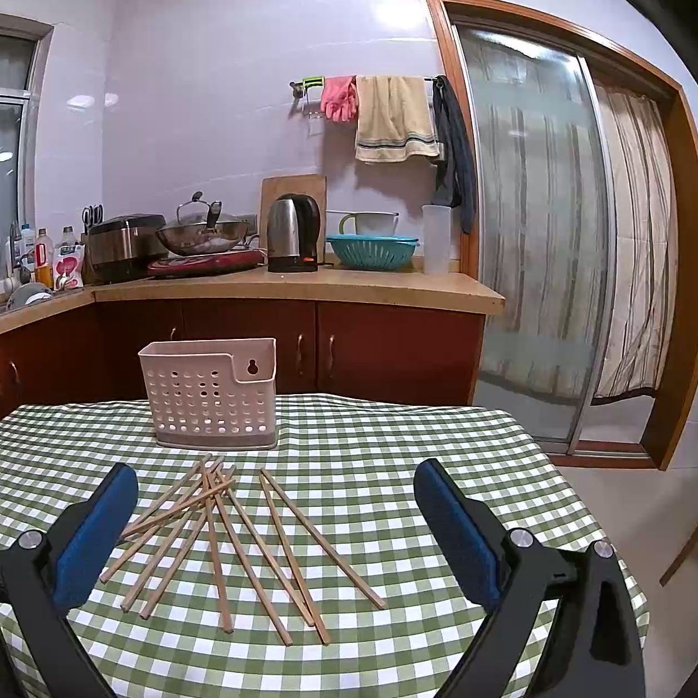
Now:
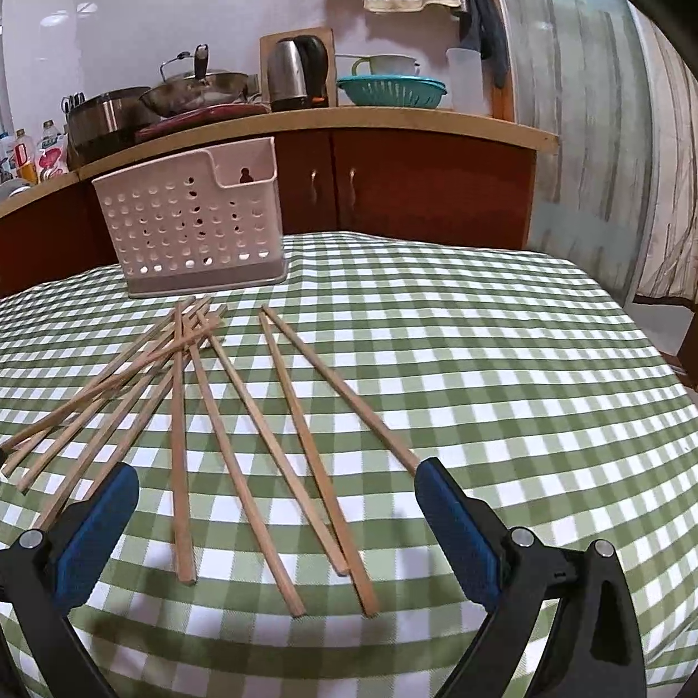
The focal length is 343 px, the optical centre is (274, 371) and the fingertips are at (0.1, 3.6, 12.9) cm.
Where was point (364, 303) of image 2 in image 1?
[330, 469]
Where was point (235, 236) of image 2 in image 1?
[243, 415]
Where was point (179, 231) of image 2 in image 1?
[203, 407]
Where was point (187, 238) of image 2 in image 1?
[209, 413]
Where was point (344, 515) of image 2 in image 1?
[312, 598]
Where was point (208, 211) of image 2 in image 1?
[226, 397]
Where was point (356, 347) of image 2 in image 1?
[323, 502]
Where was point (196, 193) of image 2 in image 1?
[218, 383]
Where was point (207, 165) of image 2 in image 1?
[228, 364]
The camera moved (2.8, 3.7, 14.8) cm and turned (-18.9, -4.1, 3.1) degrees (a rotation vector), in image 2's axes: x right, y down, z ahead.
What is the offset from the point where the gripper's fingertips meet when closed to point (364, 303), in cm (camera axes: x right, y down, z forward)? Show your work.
Same point in image 1: (330, 469)
Lens distortion: too large to triangulate
Estimated depth ≈ 28.8 cm
Right of the camera ≈ 7.9 cm
Down from the camera ≈ -6.0 cm
Offset = (right, down, depth) - fingertips = (7.9, -6.0, 28.8) - (0.1, 3.6, 12.9) = (7.8, -9.6, 15.9) cm
Is that point where the fingertips would close? no
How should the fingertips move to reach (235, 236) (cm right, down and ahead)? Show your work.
Same point in image 1: (243, 415)
Lens distortion: too large to triangulate
Estimated depth ≈ 30.6 cm
Right of the camera ≈ -3.7 cm
Down from the camera ≈ -12.8 cm
Offset = (right, down, depth) - fingertips = (-3.7, -12.8, 30.6) - (0.1, 3.6, 12.9) = (-3.8, -16.4, 17.7) cm
Is that point where the fingertips would close? no
